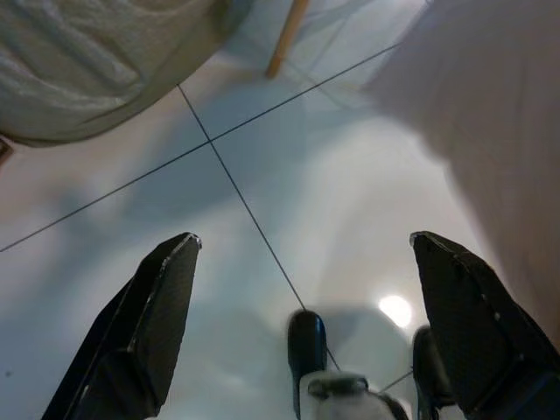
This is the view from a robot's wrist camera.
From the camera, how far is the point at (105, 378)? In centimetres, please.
6.6 cm.
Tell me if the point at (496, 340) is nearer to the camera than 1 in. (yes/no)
No.
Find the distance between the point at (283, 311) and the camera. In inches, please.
25.7 in.
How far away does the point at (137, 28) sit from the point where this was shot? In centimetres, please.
53.1 cm.
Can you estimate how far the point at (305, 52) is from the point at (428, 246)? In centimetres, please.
81.8 cm.
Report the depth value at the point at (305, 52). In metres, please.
0.833 m.
